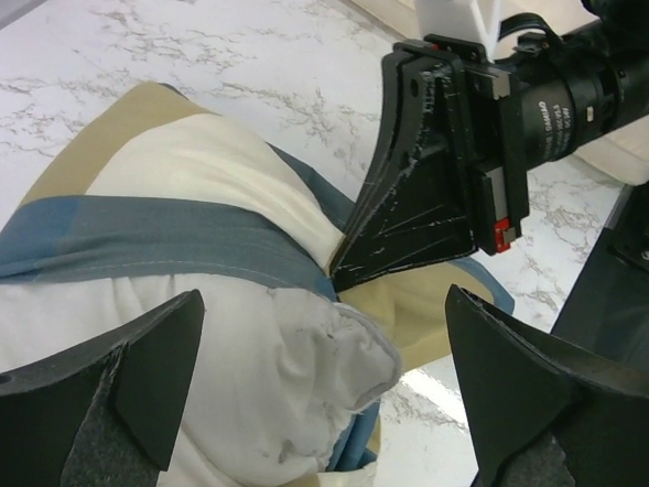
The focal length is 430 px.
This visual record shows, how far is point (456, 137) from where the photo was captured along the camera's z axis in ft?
0.626

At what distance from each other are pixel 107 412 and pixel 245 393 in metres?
0.085

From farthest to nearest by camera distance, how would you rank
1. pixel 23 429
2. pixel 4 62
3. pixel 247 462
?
1. pixel 4 62
2. pixel 247 462
3. pixel 23 429

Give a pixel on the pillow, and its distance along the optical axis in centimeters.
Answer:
[271,379], 16.7 centimeters

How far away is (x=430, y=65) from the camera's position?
18.0 cm

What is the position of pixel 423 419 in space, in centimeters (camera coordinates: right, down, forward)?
(8.7, 15.5, 37.8)

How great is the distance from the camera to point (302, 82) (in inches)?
20.28

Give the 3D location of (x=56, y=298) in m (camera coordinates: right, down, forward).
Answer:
(-0.117, 0.024, 0.187)

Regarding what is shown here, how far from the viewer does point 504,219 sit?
0.209 meters

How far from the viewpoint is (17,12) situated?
1.722 feet

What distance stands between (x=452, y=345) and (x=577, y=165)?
1.492ft

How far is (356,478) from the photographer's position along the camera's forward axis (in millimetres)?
203

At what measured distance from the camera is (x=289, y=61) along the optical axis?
0.527m

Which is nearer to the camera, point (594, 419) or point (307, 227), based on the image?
point (594, 419)

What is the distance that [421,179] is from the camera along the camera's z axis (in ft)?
0.694

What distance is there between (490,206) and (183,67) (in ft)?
1.438

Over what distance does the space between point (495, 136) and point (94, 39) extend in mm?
523

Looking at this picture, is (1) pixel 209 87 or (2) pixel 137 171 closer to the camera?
(2) pixel 137 171
